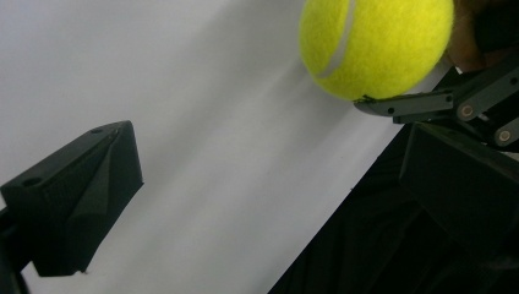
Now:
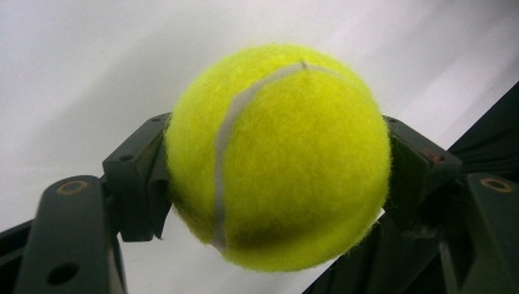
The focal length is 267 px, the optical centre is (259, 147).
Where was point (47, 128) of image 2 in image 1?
[16, 162]
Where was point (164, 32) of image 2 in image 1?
[113, 74]
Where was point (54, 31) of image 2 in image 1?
[18, 82]
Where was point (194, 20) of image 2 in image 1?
[138, 62]
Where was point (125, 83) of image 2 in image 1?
[83, 119]
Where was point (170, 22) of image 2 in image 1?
[118, 66]
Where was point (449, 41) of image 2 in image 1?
hidden
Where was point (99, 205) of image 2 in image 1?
on the gripper
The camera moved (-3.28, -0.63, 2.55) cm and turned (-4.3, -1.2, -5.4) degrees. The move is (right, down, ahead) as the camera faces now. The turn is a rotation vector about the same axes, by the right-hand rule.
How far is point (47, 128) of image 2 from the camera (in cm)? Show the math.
Match in image 1: (16, 162)
Lens distortion: small
Corrected for the turn = (16, 162) rotated by (4.3, 1.2, 5.4) degrees = (26, 120)
Shift in x = 26 - 47 = -21 px
Pixels from centre = 26 - 259 = -233 px
Depth = (focal length · move right - pixels from centre · move ahead) / shift = (267 · (-3.28) - (-233) · 2.55) / (-21) = (-875.76 - (-594.15)) / (-21) = -281.61 / (-21) = 13.4 cm
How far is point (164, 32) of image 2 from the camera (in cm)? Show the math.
Match in image 1: (113, 74)
Lens distortion: small
Corrected for the turn = (113, 74) rotated by (4.3, 1.2, 5.4) degrees = (125, 39)
Shift in x = 125 - 164 = -39 px
Pixels from centre = 125 - 259 = -134 px
Depth = (focal length · move right - pixels from centre · move ahead) / shift = (267 · (-3.28) - (-134) · 2.55) / (-39) = (-875.76 - (-341.7)) / (-39) = -534.06 / (-39) = 13.7 cm
